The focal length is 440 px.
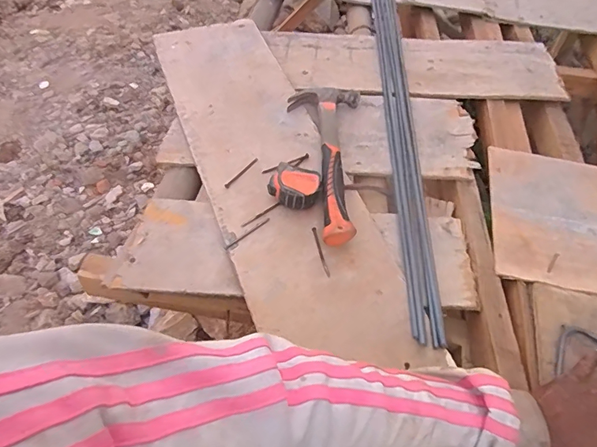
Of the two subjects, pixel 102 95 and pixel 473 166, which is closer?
pixel 473 166

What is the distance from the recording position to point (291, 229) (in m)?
0.608

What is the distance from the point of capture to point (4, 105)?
7.161 ft

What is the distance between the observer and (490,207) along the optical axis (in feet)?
2.160

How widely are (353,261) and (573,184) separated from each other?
392 mm

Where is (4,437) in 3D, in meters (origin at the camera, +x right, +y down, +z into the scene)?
(-0.115, 0.084, 0.173)

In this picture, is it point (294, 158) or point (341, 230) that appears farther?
point (294, 158)

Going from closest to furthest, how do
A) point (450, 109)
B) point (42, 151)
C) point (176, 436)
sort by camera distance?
point (176, 436) → point (450, 109) → point (42, 151)

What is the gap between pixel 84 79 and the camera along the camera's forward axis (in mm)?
2384

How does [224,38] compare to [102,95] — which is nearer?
[224,38]

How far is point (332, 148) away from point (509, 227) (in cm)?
28.0

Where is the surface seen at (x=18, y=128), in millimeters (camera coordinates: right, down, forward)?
(-1376, -467, 2168)

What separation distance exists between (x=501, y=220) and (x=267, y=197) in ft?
1.121

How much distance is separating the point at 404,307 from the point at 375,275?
56 mm

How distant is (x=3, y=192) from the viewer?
6.184 ft

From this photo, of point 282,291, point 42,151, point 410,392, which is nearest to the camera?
point 410,392

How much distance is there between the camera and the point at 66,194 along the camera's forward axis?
1890mm

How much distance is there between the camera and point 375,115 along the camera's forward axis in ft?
2.566

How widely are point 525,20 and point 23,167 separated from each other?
6.515ft

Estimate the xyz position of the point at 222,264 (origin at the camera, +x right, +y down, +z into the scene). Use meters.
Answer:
(-0.100, 0.053, 0.576)

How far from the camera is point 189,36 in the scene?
911mm

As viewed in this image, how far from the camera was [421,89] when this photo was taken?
0.833 m

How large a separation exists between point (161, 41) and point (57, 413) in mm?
847
